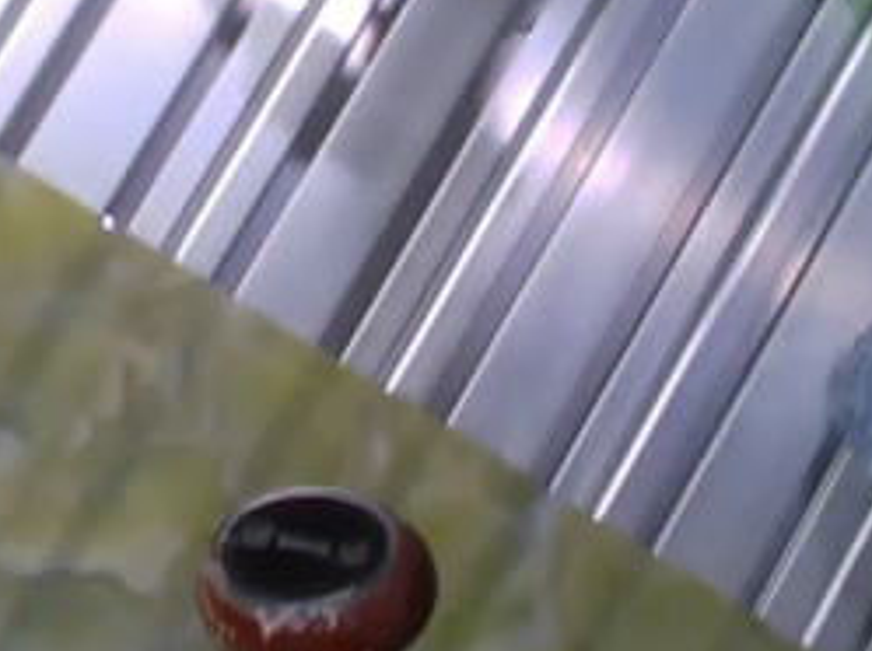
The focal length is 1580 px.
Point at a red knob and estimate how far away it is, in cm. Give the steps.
Position in the image: (316, 589)
Edge pixels: (216, 637), (431, 607)
Span in the image = sqrt((431 - 216)^2 + (637 - 607)^2) = 217 px
Real span ≈ 4.0 cm
Depth = focal length * real span / span in the image = 1580 * 4.0 / 217 = 29.1 cm
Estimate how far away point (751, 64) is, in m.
0.527
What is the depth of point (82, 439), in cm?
49.5
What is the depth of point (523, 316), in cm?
51.4
